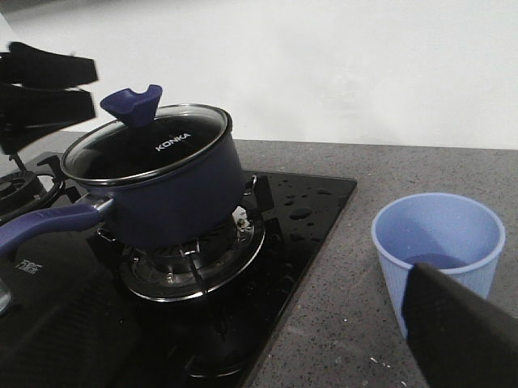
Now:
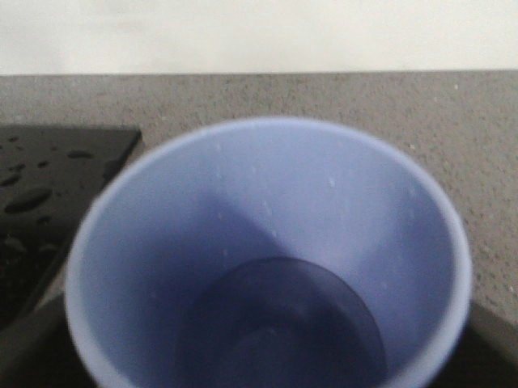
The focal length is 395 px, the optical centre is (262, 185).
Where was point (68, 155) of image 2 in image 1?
[316, 192]
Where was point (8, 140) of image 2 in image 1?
[283, 181]
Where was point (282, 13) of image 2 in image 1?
[457, 110]
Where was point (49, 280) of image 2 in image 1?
[318, 253]
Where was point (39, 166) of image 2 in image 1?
[302, 196]
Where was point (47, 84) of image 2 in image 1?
[295, 148]
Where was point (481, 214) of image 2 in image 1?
out of view
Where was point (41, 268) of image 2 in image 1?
[314, 246]
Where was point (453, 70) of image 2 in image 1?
out of view
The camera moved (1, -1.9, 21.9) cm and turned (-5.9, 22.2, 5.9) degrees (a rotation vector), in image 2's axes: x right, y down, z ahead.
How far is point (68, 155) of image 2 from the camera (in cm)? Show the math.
Same point in image 1: (316, 192)
Lens distortion: small
Corrected for the turn = (316, 192) rotated by (5.9, -22.2, -5.9) degrees = (159, 153)
Disparity in x = 159 - 68 = 91 px
Pixels from centre = 159 - 262 = -103 px
Depth = (focal length * move right - pixels from centre * move ahead) / disparity = (395 * 1 - (-103) * 21.9) / 91 = (395 - (-2255.7)) / 91 = 2650.7 / 91 = 29.1 cm
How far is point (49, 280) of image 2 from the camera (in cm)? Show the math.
Same point in image 1: (318, 253)
Lens distortion: small
Corrected for the turn = (318, 253) rotated by (5.9, -22.2, -5.9) degrees = (168, 214)
Disparity in x = 168 - 49 = 119 px
Pixels from centre = 168 - 262 = -94 px
Depth = (focal length * move right - pixels from centre * move ahead) / disparity = (395 * 1 - (-94) * 21.9) / 119 = (395 - (-2058.6)) / 119 = 2453.6 / 119 = 20.6 cm
